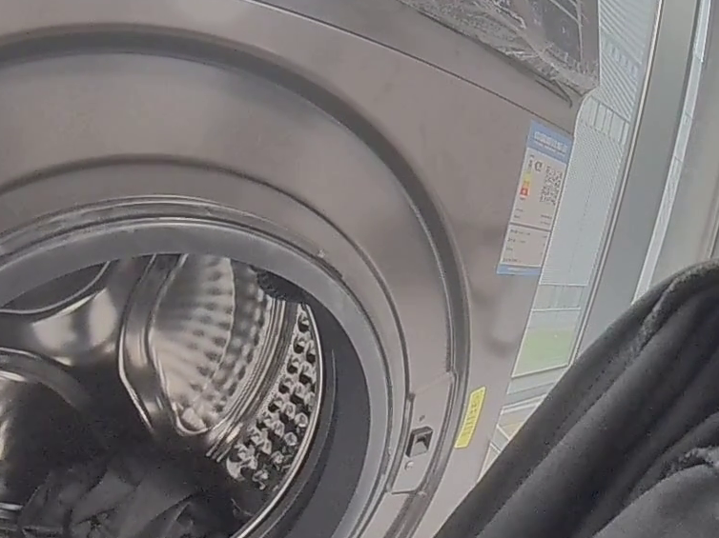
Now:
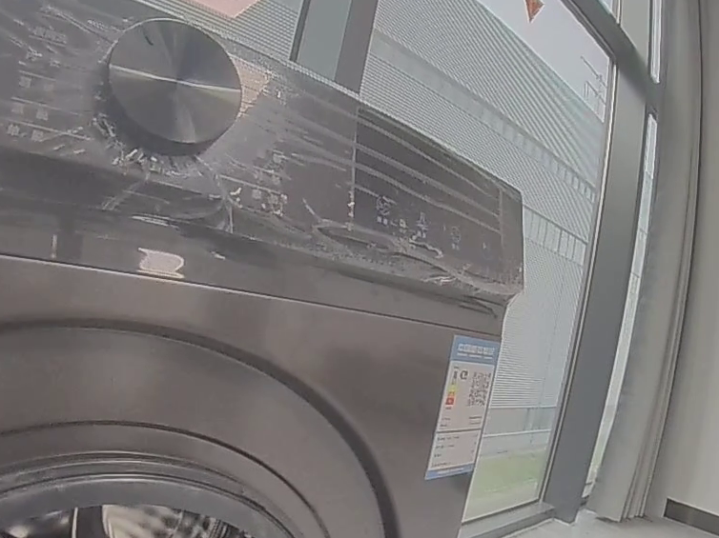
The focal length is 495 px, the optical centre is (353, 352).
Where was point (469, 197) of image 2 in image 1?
out of view
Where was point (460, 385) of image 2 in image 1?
[534, 176]
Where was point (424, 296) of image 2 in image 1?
[505, 70]
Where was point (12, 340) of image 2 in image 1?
[81, 58]
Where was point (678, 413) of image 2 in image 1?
hidden
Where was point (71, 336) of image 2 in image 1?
[145, 58]
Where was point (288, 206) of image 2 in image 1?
out of view
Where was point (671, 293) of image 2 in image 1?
[716, 166]
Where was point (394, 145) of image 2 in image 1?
out of view
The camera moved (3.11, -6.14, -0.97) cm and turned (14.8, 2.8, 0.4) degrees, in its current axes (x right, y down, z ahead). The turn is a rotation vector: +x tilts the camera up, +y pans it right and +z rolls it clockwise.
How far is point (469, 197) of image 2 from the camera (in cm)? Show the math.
In image 1: out of view, so can't triangulate
Estimated depth ≈ 33.5 cm
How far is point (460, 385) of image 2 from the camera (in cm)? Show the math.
In image 1: (534, 176)
Lens distortion: too large to triangulate
Estimated depth ≈ 36.5 cm
